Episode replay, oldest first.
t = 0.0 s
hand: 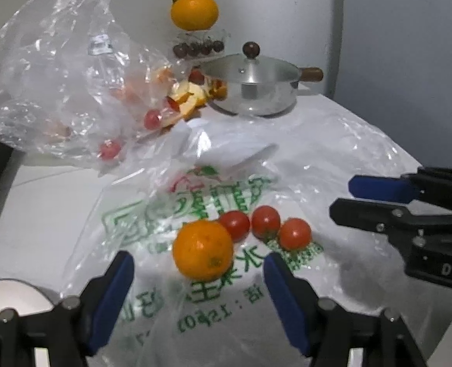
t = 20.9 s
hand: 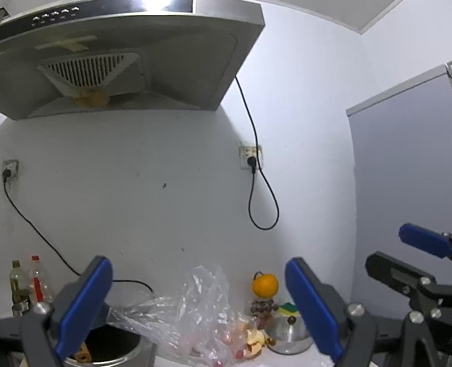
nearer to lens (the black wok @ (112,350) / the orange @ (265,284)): the black wok
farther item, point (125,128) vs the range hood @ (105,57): point (125,128)
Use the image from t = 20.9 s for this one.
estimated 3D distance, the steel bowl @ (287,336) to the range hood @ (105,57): 0.970m
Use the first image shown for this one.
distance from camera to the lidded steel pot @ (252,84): 0.316m
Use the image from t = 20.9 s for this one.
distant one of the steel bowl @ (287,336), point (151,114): point (151,114)
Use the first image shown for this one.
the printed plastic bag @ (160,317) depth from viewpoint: 0.149m
